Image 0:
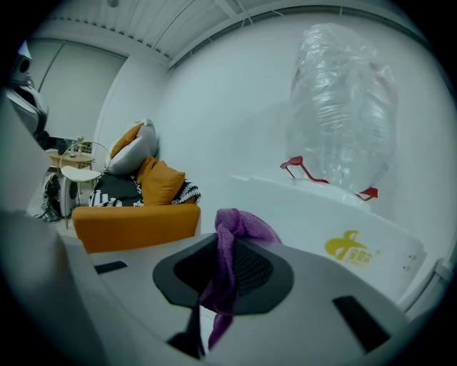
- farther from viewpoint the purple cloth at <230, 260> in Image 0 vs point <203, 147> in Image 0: point <203, 147> in Image 0
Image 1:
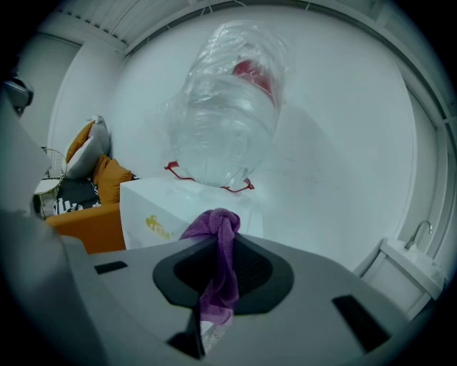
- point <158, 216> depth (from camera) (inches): 5.5
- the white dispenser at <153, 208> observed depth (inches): 5.6
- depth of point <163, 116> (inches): 23.7
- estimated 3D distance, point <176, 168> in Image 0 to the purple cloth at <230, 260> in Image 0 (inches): 38.6
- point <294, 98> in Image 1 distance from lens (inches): 15.4
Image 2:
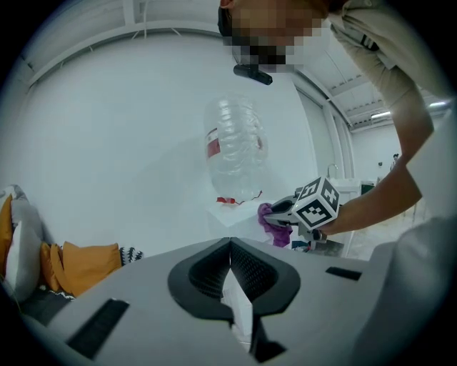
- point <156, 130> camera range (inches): 22.0
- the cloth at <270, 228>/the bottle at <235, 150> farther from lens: bottle
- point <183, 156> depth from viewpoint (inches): 24.1
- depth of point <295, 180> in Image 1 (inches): 16.6
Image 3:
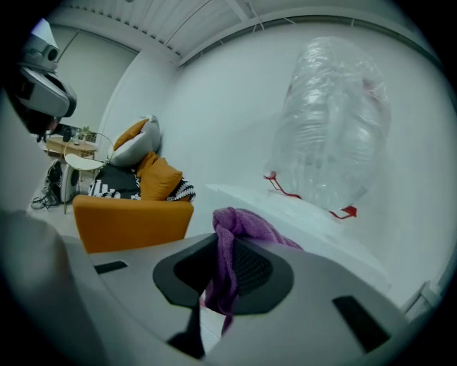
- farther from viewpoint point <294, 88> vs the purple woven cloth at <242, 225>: point <294, 88>
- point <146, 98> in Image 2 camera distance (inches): 20.8
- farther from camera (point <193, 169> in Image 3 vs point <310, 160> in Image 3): point <193, 169> in Image 3
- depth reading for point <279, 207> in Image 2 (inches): 12.2
